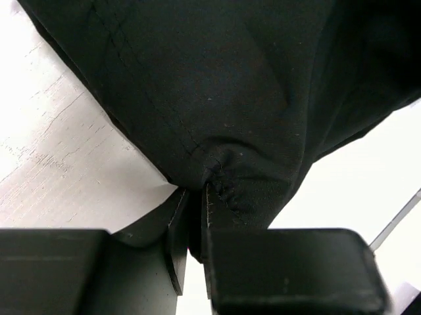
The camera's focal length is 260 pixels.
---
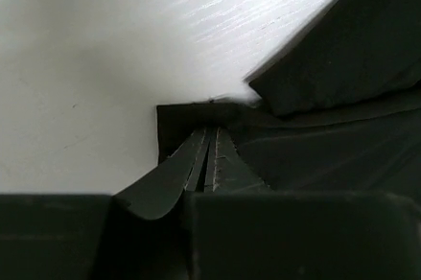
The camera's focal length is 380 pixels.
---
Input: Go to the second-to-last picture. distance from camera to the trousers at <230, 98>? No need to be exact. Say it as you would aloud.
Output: Thirteen centimetres.
